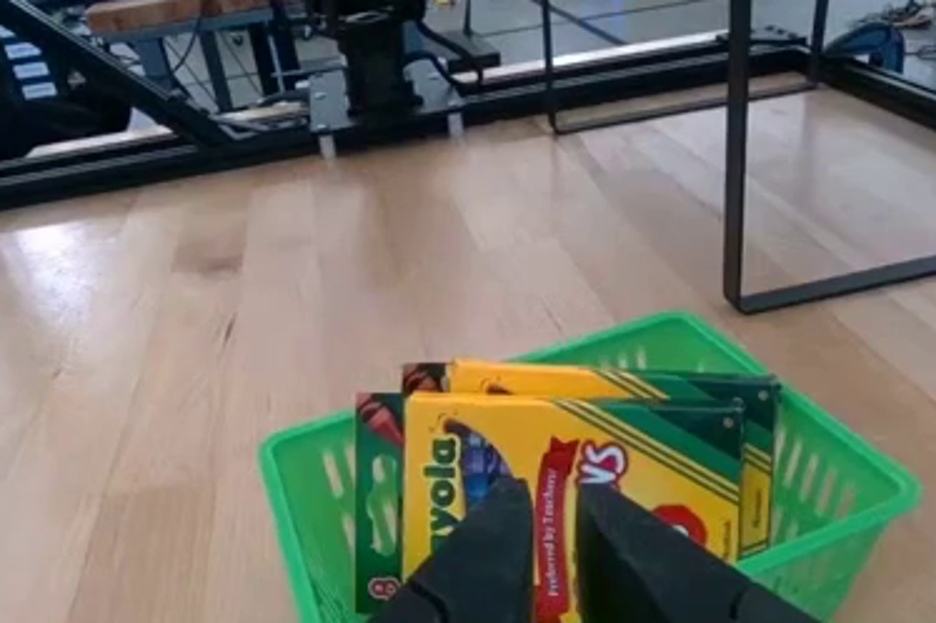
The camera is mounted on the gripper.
State the lateral offset of the green basket at (842, 486) with respect to the gripper tips. Answer: To line the gripper up with the green basket at (842, 486), it needs to move 3.4 inches right.
Camera-to-green basket at (842, 486) range? Answer: The image puts the green basket at (842, 486) at a depth of 8.7 inches.
